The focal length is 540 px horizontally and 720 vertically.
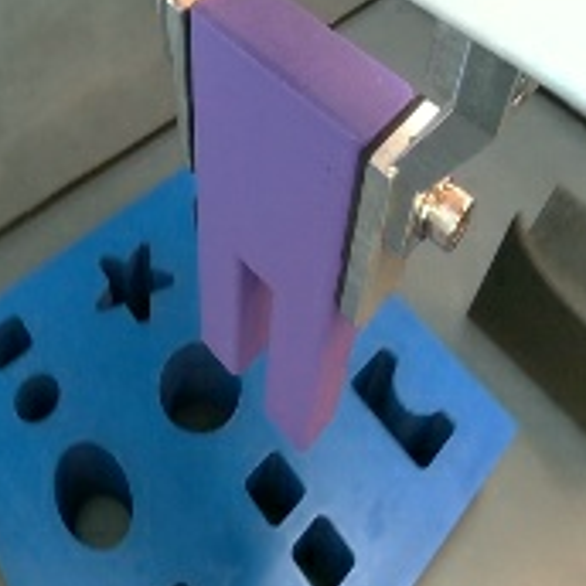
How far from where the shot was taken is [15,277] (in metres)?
0.349

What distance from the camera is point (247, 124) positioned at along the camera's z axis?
0.433 ft

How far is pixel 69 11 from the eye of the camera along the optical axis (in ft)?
1.256

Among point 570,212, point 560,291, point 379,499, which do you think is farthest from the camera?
point 570,212

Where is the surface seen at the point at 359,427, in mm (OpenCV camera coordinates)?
(33, 52, 274)

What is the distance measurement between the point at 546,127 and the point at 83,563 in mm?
480

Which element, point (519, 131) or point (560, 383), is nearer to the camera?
point (560, 383)

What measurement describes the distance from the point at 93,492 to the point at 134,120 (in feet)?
0.750

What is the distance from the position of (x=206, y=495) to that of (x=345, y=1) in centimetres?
44.0

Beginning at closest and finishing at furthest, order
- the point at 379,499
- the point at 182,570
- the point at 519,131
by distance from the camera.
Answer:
the point at 182,570 → the point at 379,499 → the point at 519,131

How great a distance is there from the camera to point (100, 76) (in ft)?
1.309

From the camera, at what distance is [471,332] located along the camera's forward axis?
1.250 feet

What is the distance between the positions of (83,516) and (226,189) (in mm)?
196

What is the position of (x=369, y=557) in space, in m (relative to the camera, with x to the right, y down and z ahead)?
(0.035, 0.090, 0.243)

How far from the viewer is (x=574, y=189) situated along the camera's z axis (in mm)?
472

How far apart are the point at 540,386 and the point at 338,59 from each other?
29.7cm

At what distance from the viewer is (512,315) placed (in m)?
0.358

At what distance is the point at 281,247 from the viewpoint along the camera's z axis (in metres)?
0.142

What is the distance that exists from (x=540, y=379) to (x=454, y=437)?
115 millimetres

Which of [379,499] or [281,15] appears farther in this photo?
[379,499]

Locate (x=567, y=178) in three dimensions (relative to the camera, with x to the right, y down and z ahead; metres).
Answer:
(0.234, -0.073, 0.478)

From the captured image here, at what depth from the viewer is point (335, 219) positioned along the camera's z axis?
124 millimetres

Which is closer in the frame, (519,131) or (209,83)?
(209,83)
